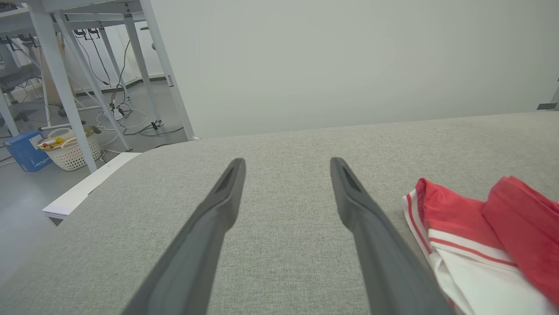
- viewer distance to pixel 391,130: 41.8 centimeters.
- the white laundry basket seen at 71,150 range from camera: 108.6 centimeters.
- d(the white laundry basket seen at 71,150, pixel 391,130): 148.8 centimeters.
